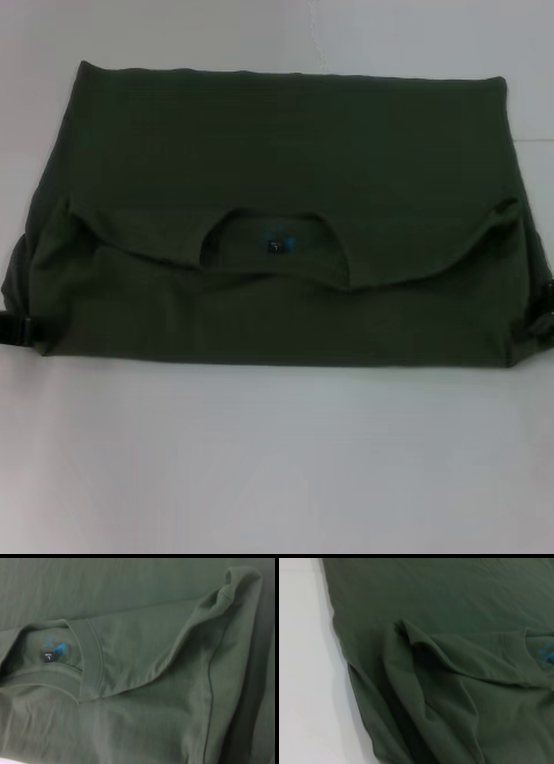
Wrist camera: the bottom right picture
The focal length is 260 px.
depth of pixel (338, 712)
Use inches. About 8.1 in
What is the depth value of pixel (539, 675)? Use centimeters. About 31.3 cm
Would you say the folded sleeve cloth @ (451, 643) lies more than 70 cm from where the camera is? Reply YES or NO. NO
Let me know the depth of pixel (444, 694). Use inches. About 9.7 in
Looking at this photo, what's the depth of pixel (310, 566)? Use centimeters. About 29.7 cm
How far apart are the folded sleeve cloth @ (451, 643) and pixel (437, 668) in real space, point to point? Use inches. About 1.8 in
